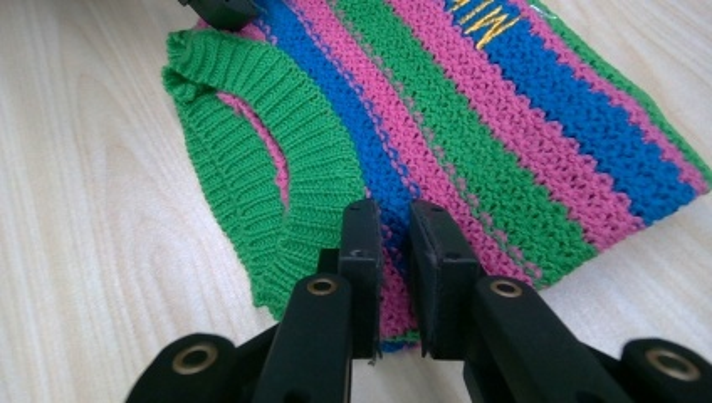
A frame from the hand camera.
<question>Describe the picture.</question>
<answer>A black two-fingered gripper reaches over a green, pink and blue striped knitted garment with a green ribbed collar, lying on a pale wood-grain surface.</answer>
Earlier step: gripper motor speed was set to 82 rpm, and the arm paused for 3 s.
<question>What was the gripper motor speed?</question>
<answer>82 rpm</answer>
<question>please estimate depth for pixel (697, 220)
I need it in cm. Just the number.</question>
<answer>11.4</answer>
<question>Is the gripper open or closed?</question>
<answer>Nearly closed, with a narrow gap</answer>
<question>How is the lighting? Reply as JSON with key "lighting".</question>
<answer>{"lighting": "bright and fairly even"}</answer>
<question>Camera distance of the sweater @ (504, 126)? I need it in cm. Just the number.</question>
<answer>9.7</answer>
